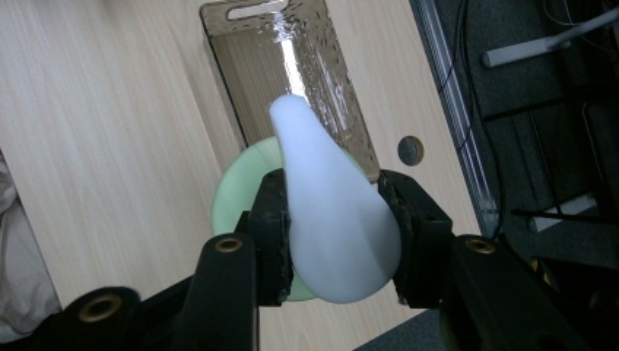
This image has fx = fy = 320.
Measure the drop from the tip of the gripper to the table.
337 millimetres
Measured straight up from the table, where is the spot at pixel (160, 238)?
0 millimetres
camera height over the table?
443 millimetres
